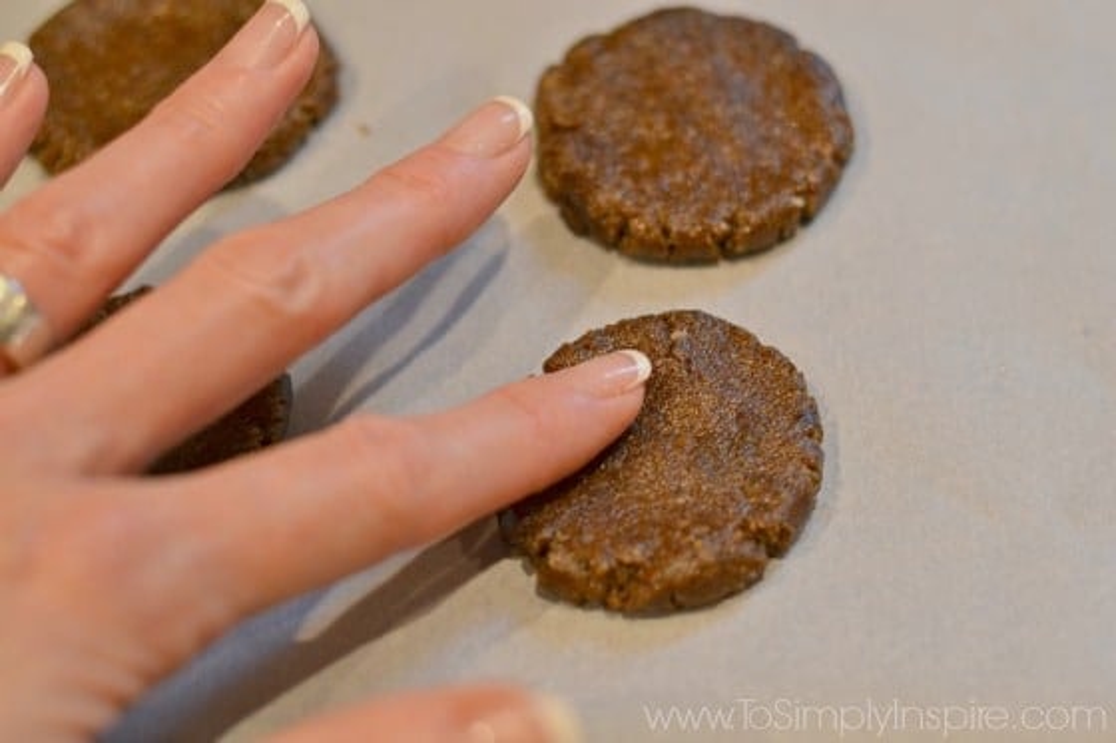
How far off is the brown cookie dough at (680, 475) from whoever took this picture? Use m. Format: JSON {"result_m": 0.306}
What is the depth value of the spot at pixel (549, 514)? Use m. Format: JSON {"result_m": 0.301}
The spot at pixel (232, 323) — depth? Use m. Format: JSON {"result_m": 0.276}
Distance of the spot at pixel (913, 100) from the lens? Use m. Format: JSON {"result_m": 0.373}
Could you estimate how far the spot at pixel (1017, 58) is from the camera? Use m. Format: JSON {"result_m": 0.379}
